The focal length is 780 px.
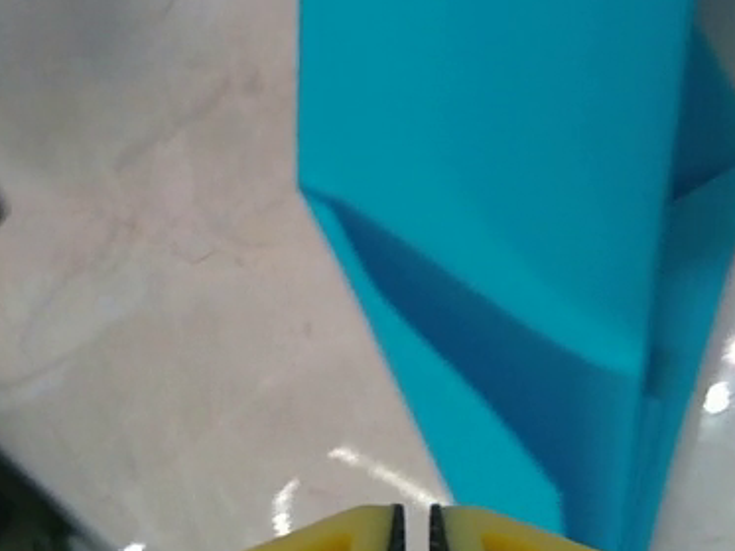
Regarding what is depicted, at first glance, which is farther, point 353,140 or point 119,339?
point 119,339

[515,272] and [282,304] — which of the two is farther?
[282,304]

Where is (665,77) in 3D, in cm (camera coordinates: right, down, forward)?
(4.6, -3.1, 11.8)

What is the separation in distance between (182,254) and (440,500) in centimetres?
10.2

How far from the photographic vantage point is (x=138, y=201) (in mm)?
235

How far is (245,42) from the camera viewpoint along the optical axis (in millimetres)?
183

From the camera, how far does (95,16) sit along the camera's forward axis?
8.73 inches

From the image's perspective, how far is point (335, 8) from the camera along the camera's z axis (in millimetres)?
161

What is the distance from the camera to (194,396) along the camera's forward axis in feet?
0.810

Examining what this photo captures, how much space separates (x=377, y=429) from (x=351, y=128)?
74mm

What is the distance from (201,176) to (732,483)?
0.147 meters

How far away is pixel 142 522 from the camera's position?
11.84 inches

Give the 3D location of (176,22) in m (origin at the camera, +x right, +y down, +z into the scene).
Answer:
(-0.049, -0.065, 0.198)

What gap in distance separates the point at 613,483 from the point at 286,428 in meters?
0.102

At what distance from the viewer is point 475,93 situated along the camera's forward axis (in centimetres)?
14.3

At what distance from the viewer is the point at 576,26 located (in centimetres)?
12.6

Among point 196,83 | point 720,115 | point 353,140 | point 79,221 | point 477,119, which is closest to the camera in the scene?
point 720,115

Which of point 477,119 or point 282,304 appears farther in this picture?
point 282,304

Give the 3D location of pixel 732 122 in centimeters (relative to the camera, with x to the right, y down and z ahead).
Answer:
(5.5, -2.3, 11.4)

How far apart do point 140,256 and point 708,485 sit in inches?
6.89

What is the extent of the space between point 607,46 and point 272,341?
0.400 feet

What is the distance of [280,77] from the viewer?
0.584ft

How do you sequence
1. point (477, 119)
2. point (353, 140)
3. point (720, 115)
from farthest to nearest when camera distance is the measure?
point (353, 140) → point (477, 119) → point (720, 115)
